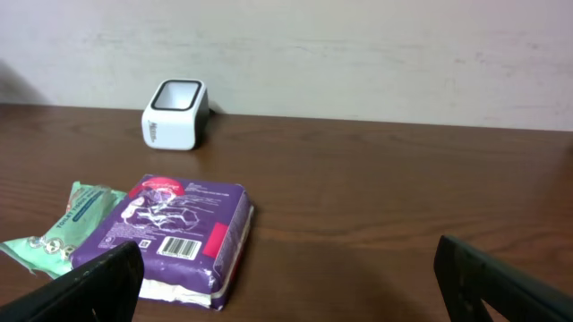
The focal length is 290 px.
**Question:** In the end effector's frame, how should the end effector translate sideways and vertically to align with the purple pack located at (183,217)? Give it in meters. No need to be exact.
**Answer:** It's 0.09 meters to the left and 0.09 meters down.

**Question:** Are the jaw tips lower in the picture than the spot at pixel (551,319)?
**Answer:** No.

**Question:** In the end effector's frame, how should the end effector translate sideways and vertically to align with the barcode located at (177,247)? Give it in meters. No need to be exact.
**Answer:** The in-plane displacement from the gripper axis to the barcode located at (177,247) amounts to 0.09 meters to the left and 0.09 meters down.

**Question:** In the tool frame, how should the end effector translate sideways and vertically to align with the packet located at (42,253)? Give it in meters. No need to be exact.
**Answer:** To line the gripper up with the packet located at (42,253) in its own frame, it should move 0.21 meters to the left and 0.11 meters down.

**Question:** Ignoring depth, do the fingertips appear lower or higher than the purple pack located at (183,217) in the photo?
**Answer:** The fingertips are lower in the photo.

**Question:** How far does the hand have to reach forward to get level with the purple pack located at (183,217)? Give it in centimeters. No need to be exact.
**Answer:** About 14 centimeters, forward only.

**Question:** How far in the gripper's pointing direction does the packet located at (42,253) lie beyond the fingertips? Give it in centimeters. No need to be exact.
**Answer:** 12 centimeters.

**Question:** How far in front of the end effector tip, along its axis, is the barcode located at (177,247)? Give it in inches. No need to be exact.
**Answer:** Around 4 inches to go.

